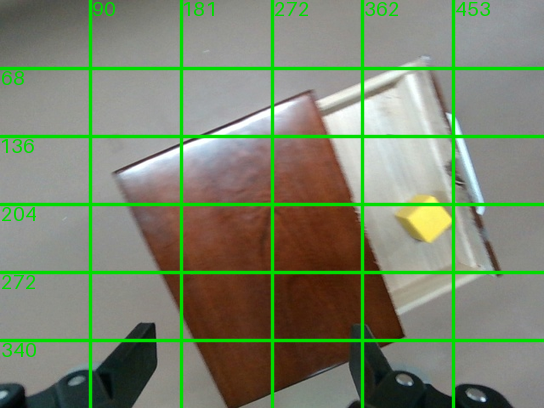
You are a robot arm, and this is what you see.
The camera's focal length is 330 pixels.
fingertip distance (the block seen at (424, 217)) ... 0.376m
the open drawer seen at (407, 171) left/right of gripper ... Right
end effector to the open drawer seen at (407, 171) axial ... 0.347m
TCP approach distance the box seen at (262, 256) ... 0.245m
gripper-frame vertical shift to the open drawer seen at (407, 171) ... Up by 0.088m
